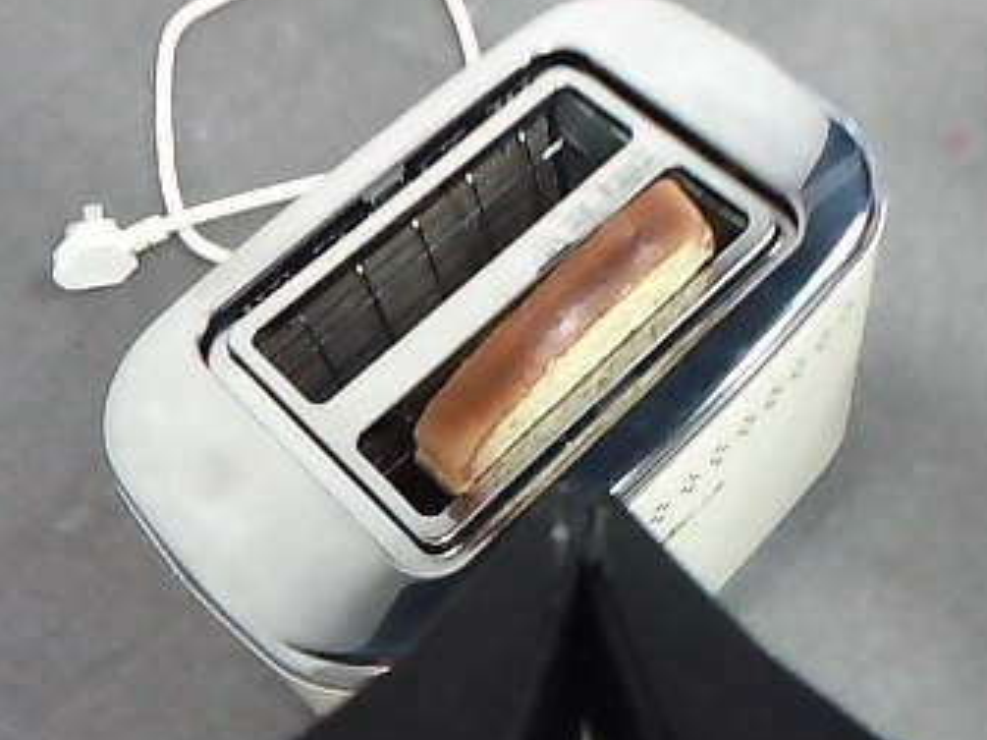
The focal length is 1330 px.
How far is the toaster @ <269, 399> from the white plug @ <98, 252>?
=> 27.9cm
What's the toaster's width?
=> 24.9cm
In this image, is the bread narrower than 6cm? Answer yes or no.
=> Yes
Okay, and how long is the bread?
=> 10.7cm
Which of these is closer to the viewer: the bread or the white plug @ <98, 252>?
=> The bread
